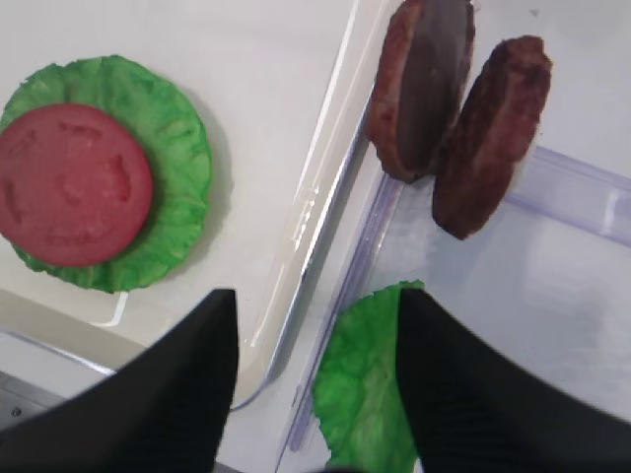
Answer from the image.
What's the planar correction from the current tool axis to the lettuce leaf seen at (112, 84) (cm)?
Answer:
10.5 cm to the left; 4.2 cm up.
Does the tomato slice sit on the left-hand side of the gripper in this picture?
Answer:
Yep.
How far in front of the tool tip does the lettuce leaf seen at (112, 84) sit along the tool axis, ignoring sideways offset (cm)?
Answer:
Approximately 15.6 cm.
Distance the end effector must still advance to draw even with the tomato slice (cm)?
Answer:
Approximately 12.9 cm.
